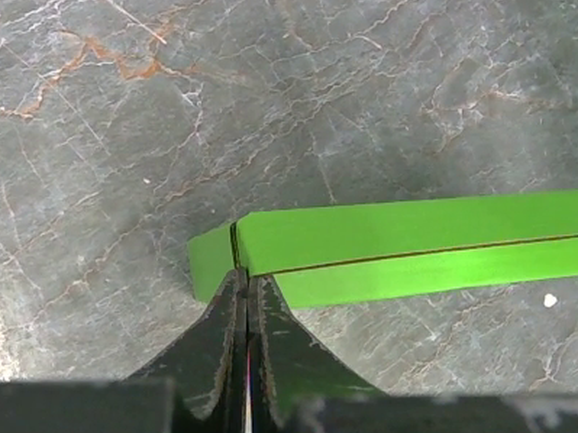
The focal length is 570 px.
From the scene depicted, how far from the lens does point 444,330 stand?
10.31 inches

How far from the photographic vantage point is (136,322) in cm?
21.9

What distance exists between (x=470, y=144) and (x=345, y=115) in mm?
64

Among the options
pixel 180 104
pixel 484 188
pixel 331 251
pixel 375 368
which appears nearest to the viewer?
pixel 331 251

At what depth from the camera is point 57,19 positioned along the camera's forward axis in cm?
21.5

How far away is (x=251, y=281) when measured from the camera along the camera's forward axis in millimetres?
138

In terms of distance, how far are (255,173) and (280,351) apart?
151 millimetres

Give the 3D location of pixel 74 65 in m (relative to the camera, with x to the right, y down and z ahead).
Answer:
(-0.084, -0.059, 0.216)

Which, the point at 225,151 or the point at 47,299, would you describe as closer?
the point at 47,299

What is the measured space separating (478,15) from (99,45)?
0.582ft

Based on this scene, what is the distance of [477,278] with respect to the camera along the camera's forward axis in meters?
0.179

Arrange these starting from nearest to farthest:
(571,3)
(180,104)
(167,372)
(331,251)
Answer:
(167,372) → (331,251) → (180,104) → (571,3)

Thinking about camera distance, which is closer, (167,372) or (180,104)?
(167,372)

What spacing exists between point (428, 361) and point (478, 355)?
2.6cm

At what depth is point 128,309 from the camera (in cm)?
21.9

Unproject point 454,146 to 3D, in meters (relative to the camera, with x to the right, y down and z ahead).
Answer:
(0.076, -0.032, 0.268)

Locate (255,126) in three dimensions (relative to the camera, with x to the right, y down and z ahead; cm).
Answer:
(-1.4, -3.8, 23.8)

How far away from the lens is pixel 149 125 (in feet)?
0.737

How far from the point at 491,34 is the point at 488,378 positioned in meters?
0.163

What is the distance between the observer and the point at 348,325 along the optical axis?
24.7 centimetres

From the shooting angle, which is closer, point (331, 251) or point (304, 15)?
point (331, 251)

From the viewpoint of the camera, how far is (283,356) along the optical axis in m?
0.091

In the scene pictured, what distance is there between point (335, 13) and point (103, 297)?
0.513 ft
